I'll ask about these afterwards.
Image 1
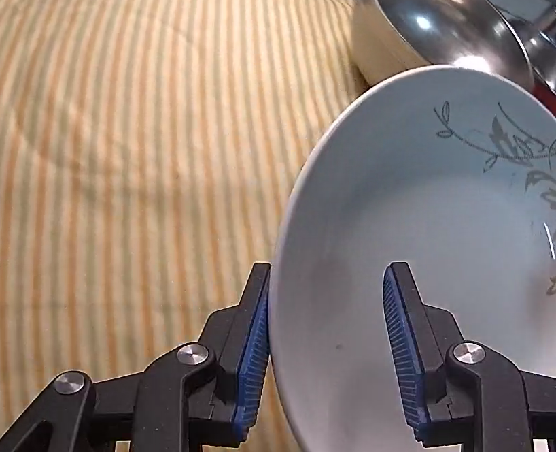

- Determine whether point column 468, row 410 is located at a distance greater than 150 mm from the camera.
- No.
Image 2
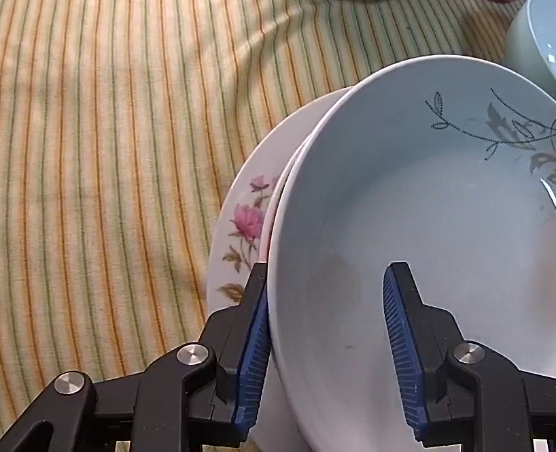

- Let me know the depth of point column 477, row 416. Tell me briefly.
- It's roughly 64 mm from the lens.
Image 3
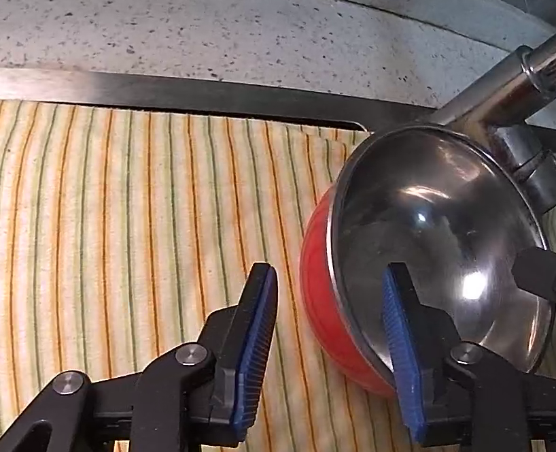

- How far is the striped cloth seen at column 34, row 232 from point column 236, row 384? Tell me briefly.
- Around 108 mm, point to point.
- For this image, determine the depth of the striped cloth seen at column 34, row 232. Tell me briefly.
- It's 141 mm away.
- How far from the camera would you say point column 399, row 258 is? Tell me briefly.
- Estimated at 173 mm.
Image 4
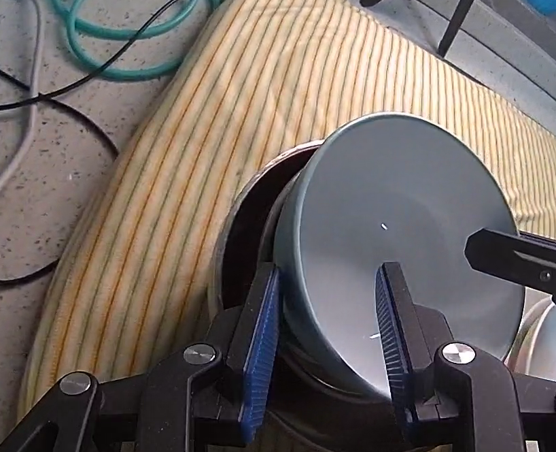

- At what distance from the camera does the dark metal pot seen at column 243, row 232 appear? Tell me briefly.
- The camera is 153 mm from the dark metal pot seen at column 243, row 232.
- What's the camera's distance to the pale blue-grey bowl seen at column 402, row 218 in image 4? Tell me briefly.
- It's about 166 mm away.
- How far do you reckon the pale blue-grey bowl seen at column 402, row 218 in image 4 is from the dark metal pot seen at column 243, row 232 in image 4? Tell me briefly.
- ~65 mm
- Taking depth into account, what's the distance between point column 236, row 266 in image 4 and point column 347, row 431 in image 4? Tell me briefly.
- Looks like 75 mm.
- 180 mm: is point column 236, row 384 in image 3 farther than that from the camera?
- No.
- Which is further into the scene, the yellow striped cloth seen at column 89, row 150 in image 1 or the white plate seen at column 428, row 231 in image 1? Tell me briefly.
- The yellow striped cloth lies farther out.
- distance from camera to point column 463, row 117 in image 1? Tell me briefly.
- The depth is 152 mm.
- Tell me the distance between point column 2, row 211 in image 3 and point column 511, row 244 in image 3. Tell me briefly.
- Around 212 mm, point to point.
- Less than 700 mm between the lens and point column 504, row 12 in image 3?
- Yes.
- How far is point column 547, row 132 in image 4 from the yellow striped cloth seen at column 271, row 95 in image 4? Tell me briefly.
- It's about 362 mm.
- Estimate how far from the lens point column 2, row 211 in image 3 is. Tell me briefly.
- 138 mm from the camera.
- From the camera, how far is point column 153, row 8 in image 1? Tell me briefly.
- Around 249 mm.
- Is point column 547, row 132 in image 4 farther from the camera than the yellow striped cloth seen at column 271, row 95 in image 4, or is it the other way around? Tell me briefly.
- I'd go with point column 547, row 132 in image 4.
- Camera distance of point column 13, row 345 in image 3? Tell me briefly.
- Roughly 126 mm.
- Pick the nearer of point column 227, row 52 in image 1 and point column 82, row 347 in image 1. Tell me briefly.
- Point column 82, row 347 in image 1 is closer to the camera.
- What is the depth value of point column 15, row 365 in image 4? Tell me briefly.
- 184 mm from the camera.
